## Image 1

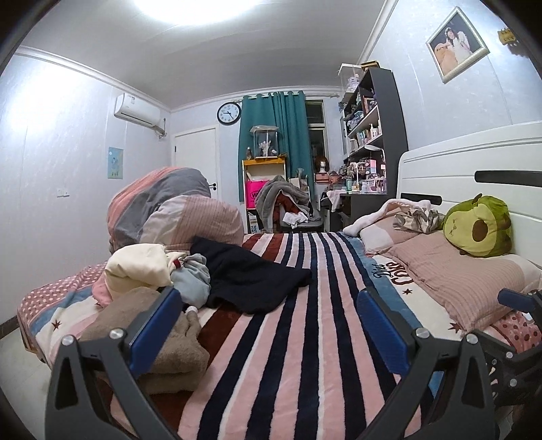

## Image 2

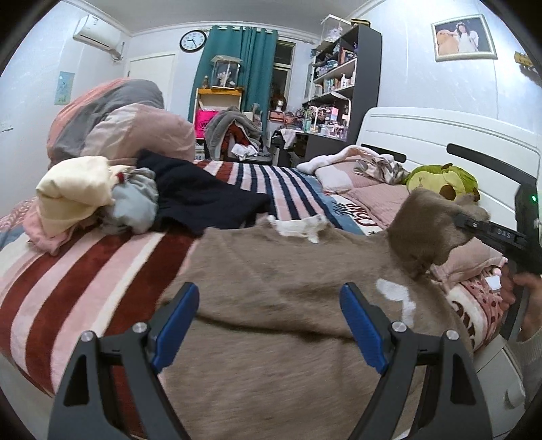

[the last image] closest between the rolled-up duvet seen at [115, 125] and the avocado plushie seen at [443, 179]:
The rolled-up duvet
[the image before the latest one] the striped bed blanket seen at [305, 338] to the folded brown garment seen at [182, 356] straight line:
27.1 cm
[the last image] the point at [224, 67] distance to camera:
212.3 cm
